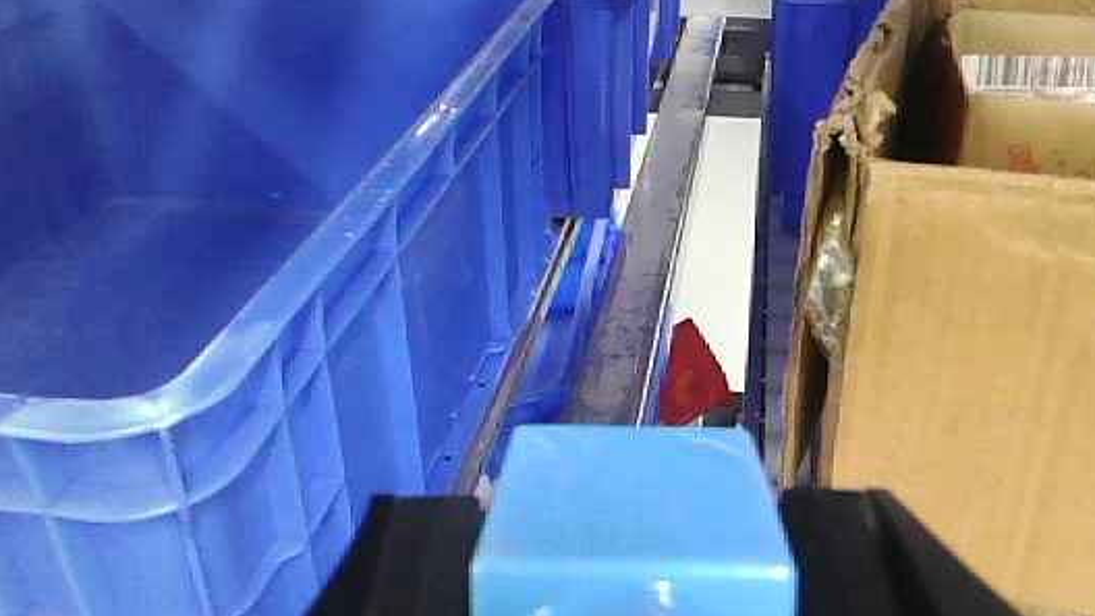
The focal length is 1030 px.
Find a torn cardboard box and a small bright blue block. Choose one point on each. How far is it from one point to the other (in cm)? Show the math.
Torn cardboard box: pixel (1042, 347), depth ≈ 32.0 cm
Small bright blue block: pixel (627, 521), depth ≈ 9.7 cm
Difference across the image ≈ 12.9 cm
Depth difference = 32.0 - 9.7 = 22.3 cm
Total distance = √(difference across the image² + depth difference²) = √(12.9² + 22.3²) = 25.8 cm
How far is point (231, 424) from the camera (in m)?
0.260
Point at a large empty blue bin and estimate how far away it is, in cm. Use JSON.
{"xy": [276, 347], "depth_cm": 27.2}
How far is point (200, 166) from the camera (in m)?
0.687
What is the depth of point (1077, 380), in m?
0.323
